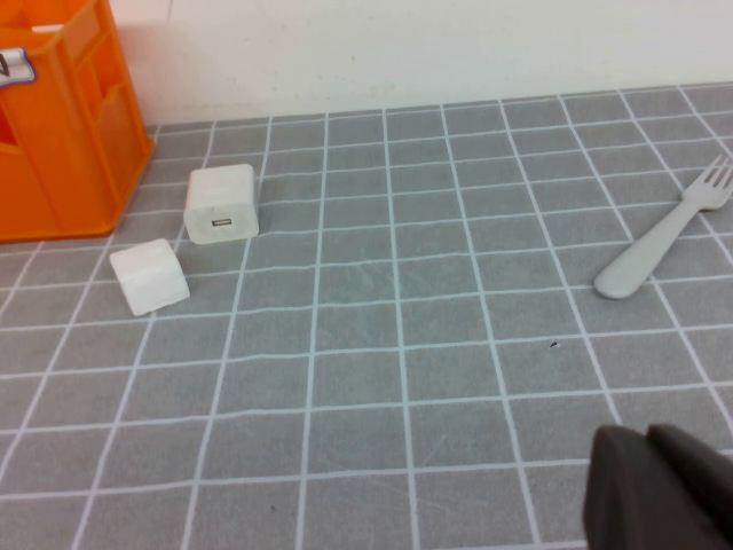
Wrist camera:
<question>How far into the scene is the spot at (395, 236), counting from the camera?</question>
<answer>About 47.9 centimetres</answer>
<question>depth of the spot at (146, 122)</question>
<answer>About 64.0 centimetres</answer>
<question>Where along the depth axis is the spot at (69, 224), counting from the camera?</question>
<answer>About 48.9 centimetres</answer>
<question>Next, the distance between the spot at (192, 29) and the spot at (419, 155).</question>
<answer>About 22.1 centimetres</answer>
<question>How far from the camera would you say the spot at (30, 300) is?</question>
<answer>About 44.9 centimetres</answer>
